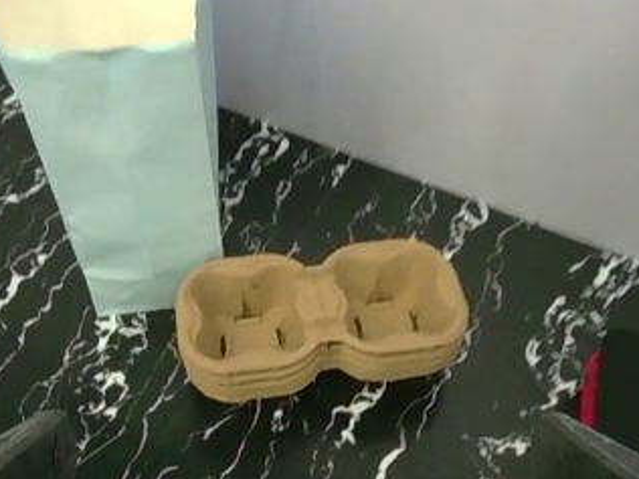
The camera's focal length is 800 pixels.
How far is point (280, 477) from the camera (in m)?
0.597
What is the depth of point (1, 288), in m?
0.685
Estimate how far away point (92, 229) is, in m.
0.576
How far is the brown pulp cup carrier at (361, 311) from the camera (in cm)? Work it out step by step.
True size ≈ 21.4 cm
Opposite edges: (179, 337), (464, 297)
Size in the image = √((464 - 179)² + (337 - 297)²) = 288 px
Distance = focal length × true size / size in the image = 800 × 21.4 / 288 = 59.4 cm
